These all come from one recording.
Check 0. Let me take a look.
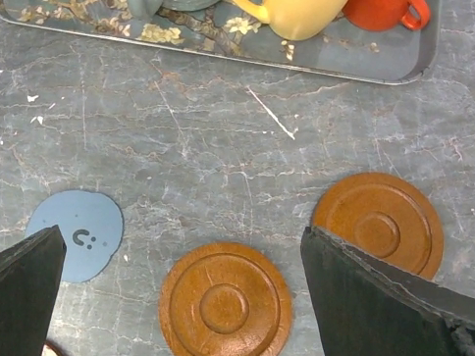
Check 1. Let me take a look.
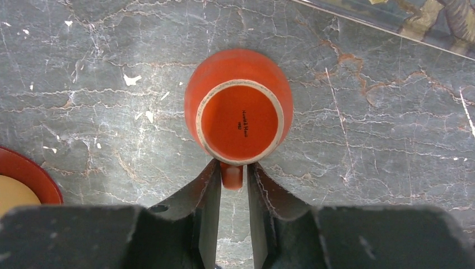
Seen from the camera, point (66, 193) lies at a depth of 0.18 metres.
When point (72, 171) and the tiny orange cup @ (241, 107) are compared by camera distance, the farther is point (72, 171).
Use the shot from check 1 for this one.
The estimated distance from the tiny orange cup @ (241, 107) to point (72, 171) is 0.14 metres.
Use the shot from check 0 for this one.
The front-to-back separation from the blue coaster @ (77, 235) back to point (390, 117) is 0.06 metres.
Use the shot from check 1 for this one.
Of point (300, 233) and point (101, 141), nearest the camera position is point (300, 233).
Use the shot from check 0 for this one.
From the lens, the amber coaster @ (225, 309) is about 0.35 metres away.
